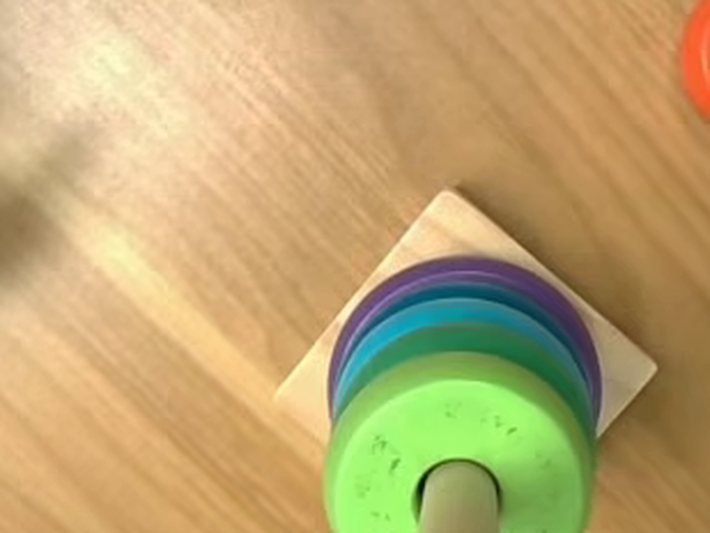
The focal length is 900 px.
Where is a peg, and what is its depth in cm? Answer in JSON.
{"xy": [462, 513], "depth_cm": 14.8}
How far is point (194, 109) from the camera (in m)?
0.269
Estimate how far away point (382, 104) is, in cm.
26.8
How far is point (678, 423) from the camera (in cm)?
29.0
